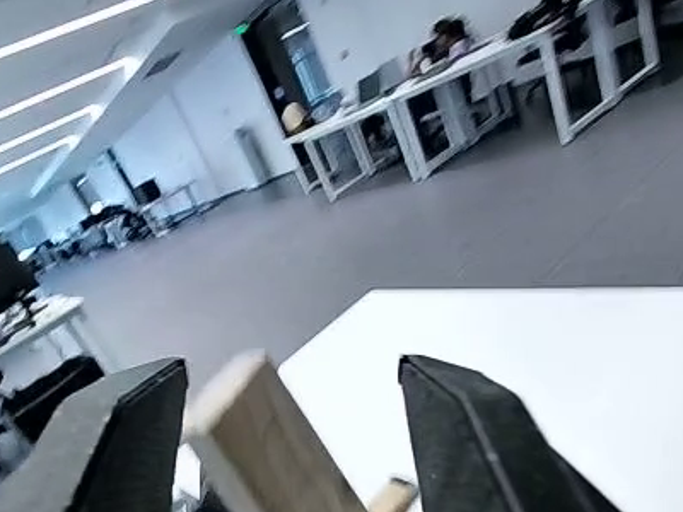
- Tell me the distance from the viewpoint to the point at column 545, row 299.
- roughly 0.576 meters
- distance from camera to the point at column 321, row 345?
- roughly 0.722 meters
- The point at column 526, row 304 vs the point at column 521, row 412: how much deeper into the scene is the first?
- roughly 0.510 meters
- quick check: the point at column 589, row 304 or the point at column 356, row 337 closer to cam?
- the point at column 589, row 304
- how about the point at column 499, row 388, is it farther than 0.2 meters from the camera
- no
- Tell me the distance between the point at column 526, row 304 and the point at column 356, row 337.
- roughly 0.223 meters
